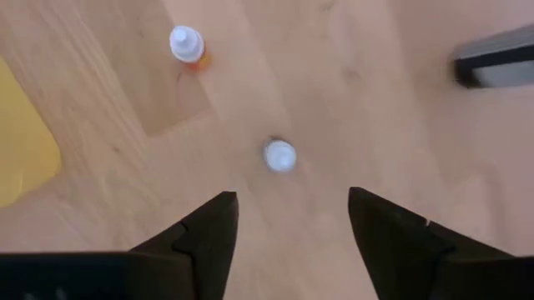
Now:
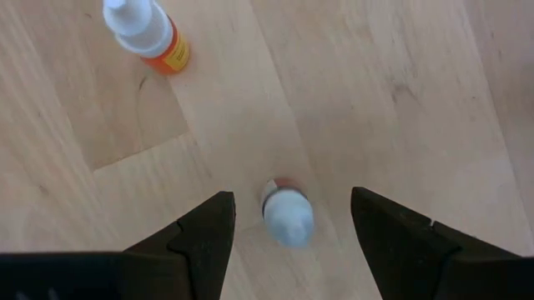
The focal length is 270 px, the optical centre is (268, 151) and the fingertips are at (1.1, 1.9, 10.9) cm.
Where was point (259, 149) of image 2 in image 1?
[257, 117]
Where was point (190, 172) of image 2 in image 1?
[214, 135]
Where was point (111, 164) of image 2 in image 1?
[161, 132]
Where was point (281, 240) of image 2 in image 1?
[275, 167]
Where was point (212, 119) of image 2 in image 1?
[227, 100]
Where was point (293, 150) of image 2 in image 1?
[278, 117]
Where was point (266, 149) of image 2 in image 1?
[262, 117]
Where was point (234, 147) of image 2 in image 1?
[242, 117]
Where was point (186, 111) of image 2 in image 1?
[210, 95]
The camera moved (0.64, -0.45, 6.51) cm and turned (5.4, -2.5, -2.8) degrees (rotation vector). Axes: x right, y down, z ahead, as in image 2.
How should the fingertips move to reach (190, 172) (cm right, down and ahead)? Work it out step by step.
In image 1: (214, 135)
Lens distortion: small
Corrected for the turn = (214, 135) rotated by (-5.4, 2.5, 2.8) degrees = (226, 158)
Shift in x = 226 − 190 = 36 px
Pixels from centre = 226 − 268 = -42 px
Depth = (focal length × move right − pixels from centre × move ahead) ÷ shift = (270 × 0.64 − (-42) × 6.51) ÷ 36 = (172.8 − (-273.42)) ÷ 36 = 446.22 ÷ 36 = 12.4 cm
Right of the camera = (x − centre x) × depth ÷ focal length = (190 − 268) × 12.4 ÷ 270 = -3.6 cm
Down from the camera = (y − centre y) × depth ÷ focal length = (172 − 151) × 12.4 ÷ 270 = 1.0 cm
Offset = (right, down, depth) − fingertips = (-3.6, 1.0, 12.4) − (1.1, 1.9, 10.9) = (-4.7, -0.9, 1.5) cm
Between the fingers? no
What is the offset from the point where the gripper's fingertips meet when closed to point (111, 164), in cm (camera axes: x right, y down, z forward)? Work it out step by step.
In image 1: (161, 132)
Lens distortion: small
Corrected for the turn = (161, 132) rotated by (-5.4, 2.5, 2.8) degrees = (175, 153)
Shift in x = 175 − 111 = 64 px
Pixels from centre = 175 − 268 = -93 px
Depth = (focal length × move right − pixels from centre × move ahead) ÷ shift = (270 × 0.64 − (-93) × 6.51) ÷ 64 = (172.8 − (-605.43)) ÷ 64 = 778.23 ÷ 64 = 12.2 cm
Right of the camera = (x − centre x) × depth ÷ focal length = (111 − 268) × 12.2 ÷ 270 = -7.1 cm
Down from the camera = (y − centre y) × depth ÷ focal length = (164 − 151) × 12.2 ÷ 270 = 0.6 cm
Offset = (right, down, depth) − fingertips = (-7.1, 0.6, 12.2) − (1.1, 1.9, 10.9) = (-8.2, -1.3, 1.3) cm
Between the fingers? no
